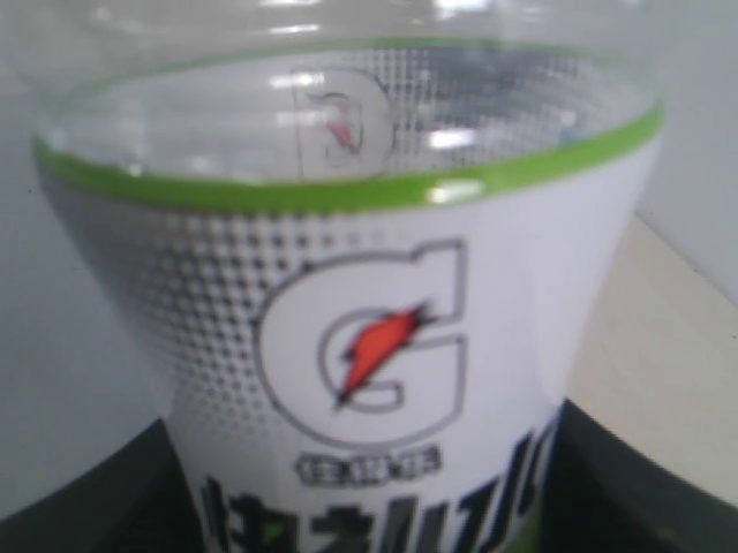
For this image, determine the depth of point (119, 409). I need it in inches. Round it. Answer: 7 inches
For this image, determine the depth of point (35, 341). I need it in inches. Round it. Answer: 7 inches
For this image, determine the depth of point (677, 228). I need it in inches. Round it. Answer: 14 inches
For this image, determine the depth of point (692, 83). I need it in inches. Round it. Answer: 13 inches
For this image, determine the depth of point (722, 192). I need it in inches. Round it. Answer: 13 inches
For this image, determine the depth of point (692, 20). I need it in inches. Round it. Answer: 12 inches
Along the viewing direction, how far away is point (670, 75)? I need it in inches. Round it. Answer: 13 inches
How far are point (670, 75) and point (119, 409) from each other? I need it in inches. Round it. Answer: 13 inches
